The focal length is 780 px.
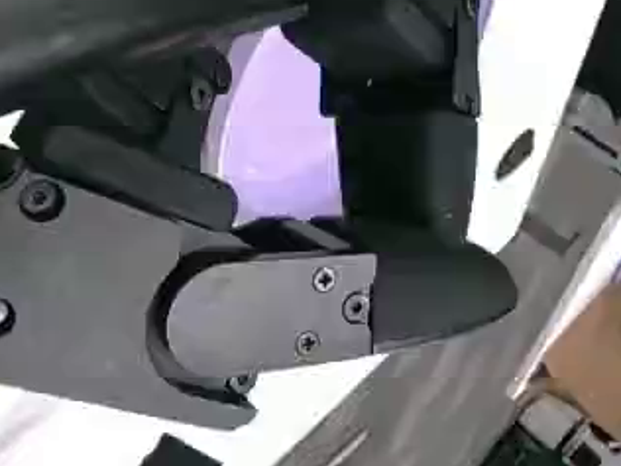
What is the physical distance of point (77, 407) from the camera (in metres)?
0.397

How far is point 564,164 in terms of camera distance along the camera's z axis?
1045 millimetres

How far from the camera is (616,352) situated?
52.68 inches

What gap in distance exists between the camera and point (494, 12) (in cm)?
48.5

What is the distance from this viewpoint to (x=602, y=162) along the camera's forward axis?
967 millimetres

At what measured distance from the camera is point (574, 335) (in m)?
1.383

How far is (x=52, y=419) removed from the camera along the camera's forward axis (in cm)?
38.6
